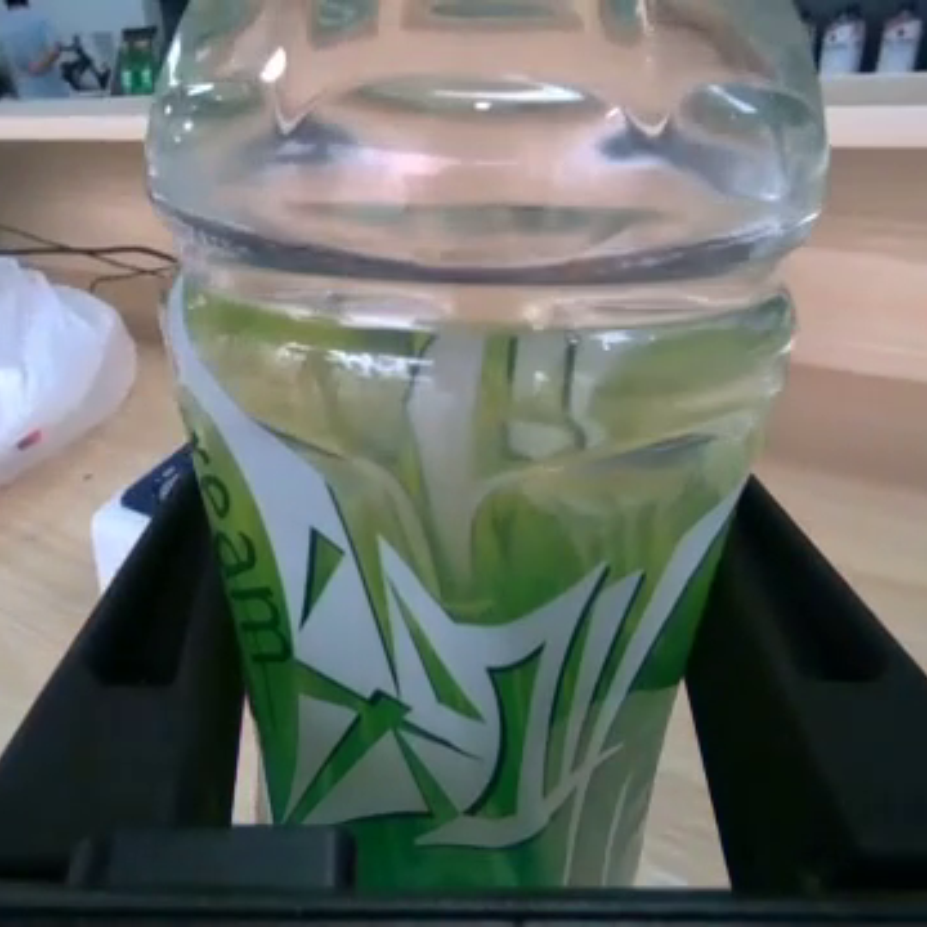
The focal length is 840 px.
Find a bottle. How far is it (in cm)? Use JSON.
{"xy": [493, 516], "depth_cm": 7.5}
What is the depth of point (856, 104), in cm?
40.1
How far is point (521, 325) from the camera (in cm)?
7.1
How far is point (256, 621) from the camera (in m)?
0.088
